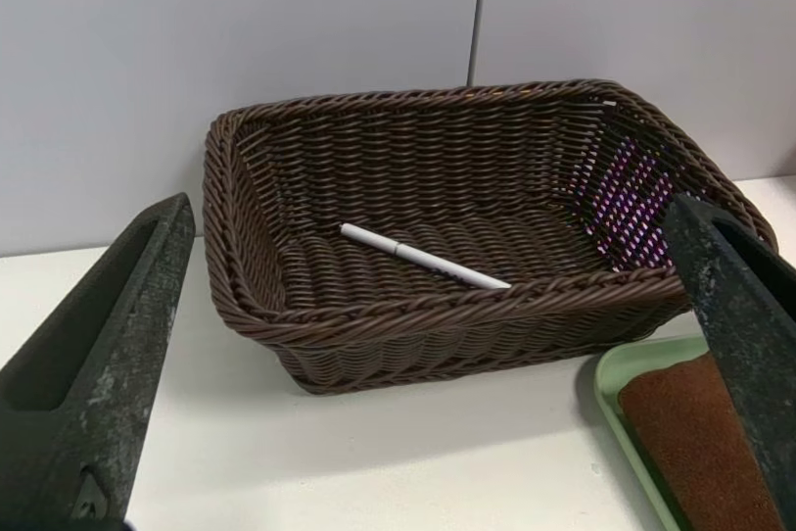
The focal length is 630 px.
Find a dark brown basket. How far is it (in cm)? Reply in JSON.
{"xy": [519, 176], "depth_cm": 48.1}
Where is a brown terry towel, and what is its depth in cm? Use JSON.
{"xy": [676, 399], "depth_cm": 31.3}
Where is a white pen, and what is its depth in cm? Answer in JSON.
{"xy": [353, 232], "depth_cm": 45.6}
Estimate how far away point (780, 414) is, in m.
0.084
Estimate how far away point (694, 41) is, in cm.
45.5
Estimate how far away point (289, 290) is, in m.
0.420
